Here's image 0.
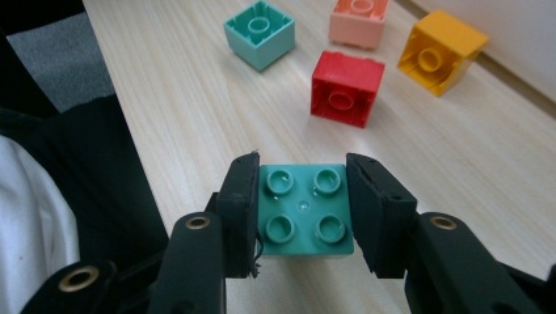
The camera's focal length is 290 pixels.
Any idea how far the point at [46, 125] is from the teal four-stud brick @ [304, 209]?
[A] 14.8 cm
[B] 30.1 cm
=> B
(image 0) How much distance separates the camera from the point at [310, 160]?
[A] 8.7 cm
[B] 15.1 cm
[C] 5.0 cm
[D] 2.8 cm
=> B
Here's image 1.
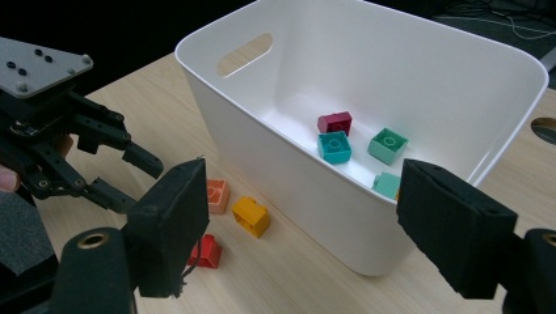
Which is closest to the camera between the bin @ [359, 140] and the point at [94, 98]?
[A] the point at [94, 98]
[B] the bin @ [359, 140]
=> B
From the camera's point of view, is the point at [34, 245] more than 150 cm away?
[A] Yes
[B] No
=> B
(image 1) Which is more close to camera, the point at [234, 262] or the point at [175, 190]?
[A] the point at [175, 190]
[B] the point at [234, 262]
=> A
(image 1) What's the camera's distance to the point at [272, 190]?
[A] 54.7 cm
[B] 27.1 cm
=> B
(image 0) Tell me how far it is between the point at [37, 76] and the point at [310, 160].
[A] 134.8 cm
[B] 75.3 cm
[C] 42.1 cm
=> A
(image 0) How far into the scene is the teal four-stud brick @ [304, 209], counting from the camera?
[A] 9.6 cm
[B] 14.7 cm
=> A
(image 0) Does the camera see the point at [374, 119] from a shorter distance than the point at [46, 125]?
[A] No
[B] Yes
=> B
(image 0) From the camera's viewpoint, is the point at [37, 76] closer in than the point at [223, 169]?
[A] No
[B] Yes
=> A
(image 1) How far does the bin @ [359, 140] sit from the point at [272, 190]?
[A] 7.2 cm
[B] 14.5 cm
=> B
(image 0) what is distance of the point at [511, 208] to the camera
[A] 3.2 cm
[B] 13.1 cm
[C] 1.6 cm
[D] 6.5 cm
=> B
